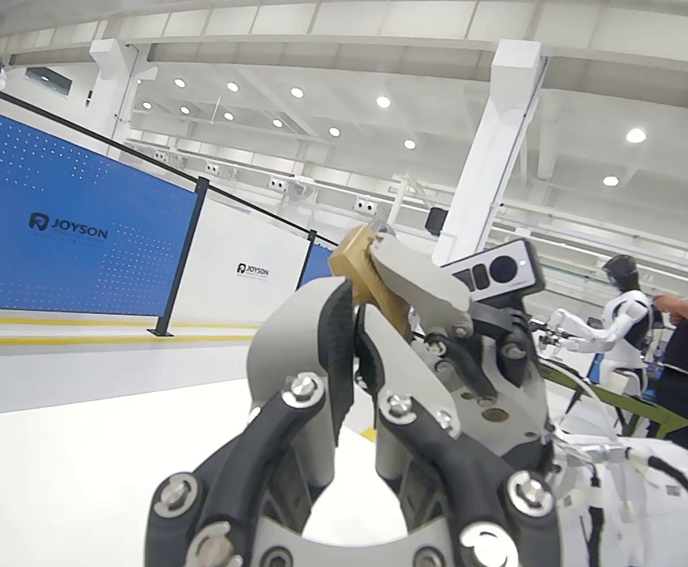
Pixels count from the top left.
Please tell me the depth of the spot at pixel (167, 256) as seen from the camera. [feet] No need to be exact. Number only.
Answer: 8
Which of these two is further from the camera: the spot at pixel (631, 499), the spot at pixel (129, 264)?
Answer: spot at pixel (129, 264)
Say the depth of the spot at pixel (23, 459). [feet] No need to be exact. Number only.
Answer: 1
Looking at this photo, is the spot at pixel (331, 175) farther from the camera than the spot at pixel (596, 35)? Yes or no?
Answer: yes
